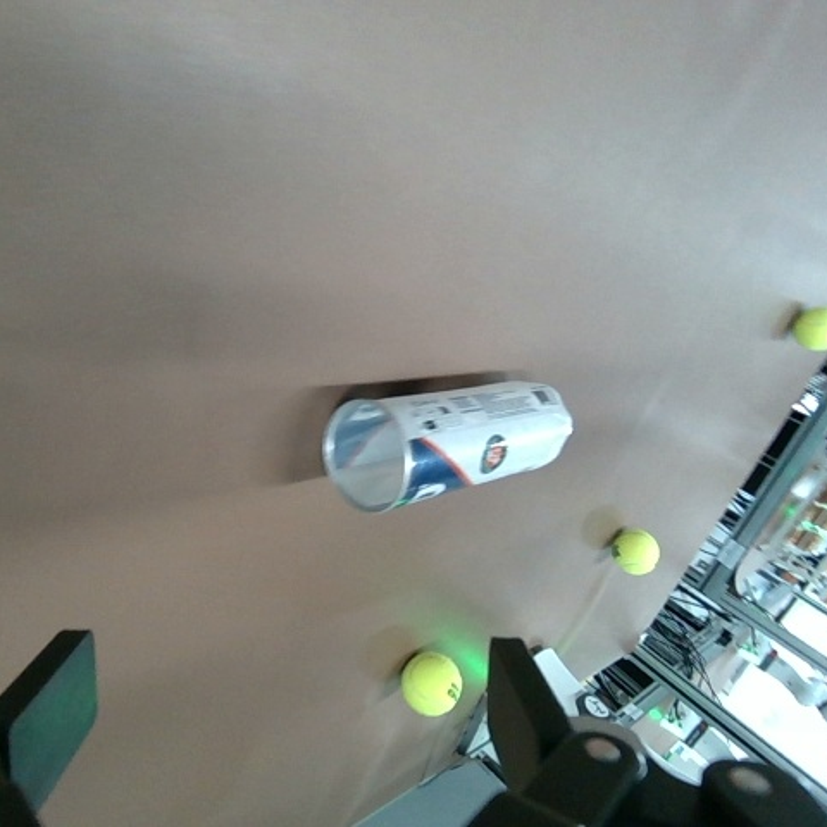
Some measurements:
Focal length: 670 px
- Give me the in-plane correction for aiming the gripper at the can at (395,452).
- Right: 4.8 cm; up: 2.0 cm.
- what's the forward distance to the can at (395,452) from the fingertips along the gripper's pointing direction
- 25.6 cm.
